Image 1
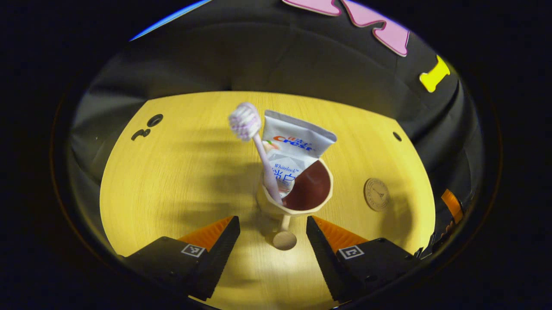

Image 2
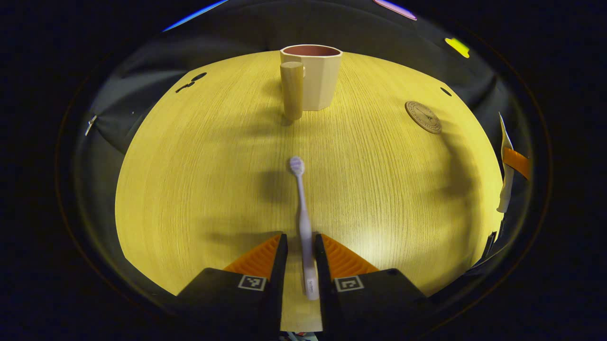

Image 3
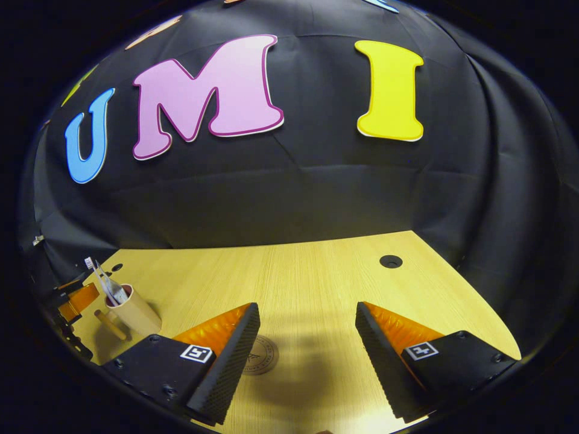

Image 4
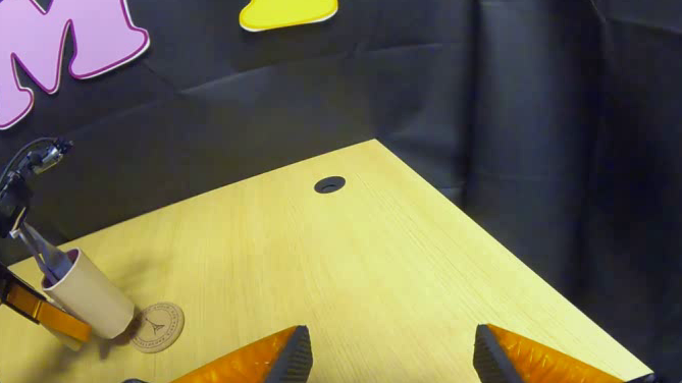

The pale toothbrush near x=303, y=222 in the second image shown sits 6 inches from the camera.
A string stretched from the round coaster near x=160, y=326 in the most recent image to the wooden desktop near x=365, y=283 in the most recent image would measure 10 inches.
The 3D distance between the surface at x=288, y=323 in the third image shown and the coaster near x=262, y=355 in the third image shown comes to 3 inches.
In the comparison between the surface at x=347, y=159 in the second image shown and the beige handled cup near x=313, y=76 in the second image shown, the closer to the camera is the beige handled cup near x=313, y=76 in the second image shown.
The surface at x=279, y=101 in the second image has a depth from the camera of 8 inches.
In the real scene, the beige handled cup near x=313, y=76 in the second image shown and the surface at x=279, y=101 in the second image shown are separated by 4 inches, point to point.
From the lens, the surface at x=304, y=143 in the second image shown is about 7 inches away.
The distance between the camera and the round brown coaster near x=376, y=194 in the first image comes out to 10 inches.
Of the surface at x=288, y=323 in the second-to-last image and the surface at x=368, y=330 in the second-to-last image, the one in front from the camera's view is the surface at x=368, y=330 in the second-to-last image.
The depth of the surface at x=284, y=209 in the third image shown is 19 inches.
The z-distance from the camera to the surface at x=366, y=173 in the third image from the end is 7 inches.
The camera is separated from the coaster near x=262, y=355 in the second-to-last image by 8 inches.
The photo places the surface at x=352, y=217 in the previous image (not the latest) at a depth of 19 inches.
